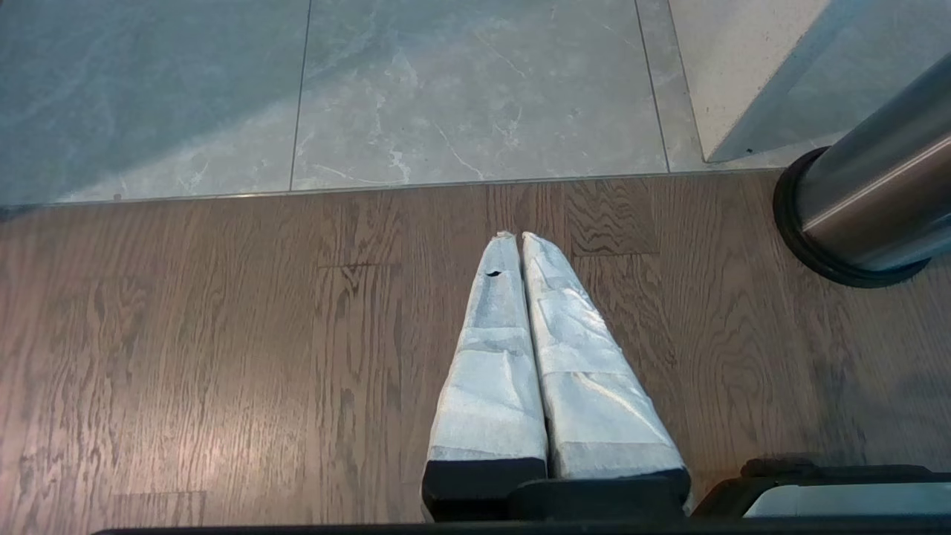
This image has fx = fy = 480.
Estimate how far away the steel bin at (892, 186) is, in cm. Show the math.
Physical span: about 18.7 cm
Edge pixels: (853, 129), (939, 253)
Span in the image = sqrt((939 - 853)^2 + (253 - 129)^2) = 151 px
Distance from the camera = focal length * physical span / span in the image = 480 * 18.7 / 151 = 59.4 cm
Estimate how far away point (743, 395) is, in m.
0.671
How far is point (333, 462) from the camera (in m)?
0.659
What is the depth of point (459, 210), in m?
0.774
